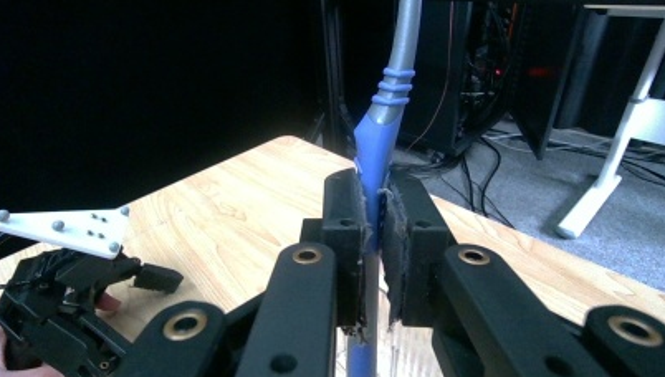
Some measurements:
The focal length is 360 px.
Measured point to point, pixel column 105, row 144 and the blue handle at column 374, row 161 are 84 centimetres apart.
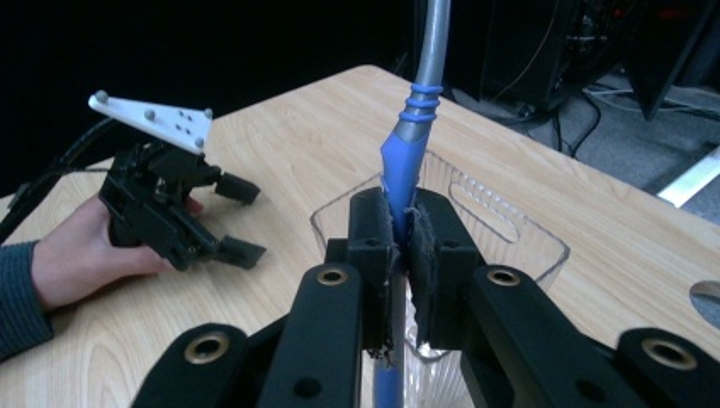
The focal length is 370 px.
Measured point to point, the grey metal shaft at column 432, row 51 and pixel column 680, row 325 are 30 centimetres apart.
